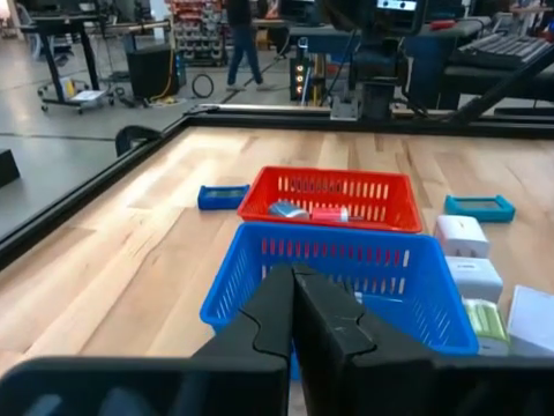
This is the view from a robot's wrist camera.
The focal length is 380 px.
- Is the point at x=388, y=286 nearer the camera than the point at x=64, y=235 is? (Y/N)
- Y
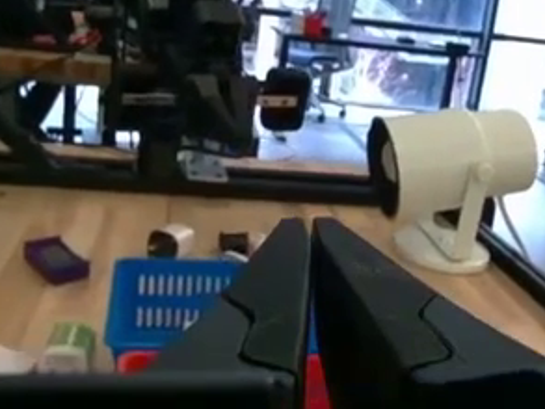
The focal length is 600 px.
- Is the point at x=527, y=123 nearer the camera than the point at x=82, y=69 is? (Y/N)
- Y
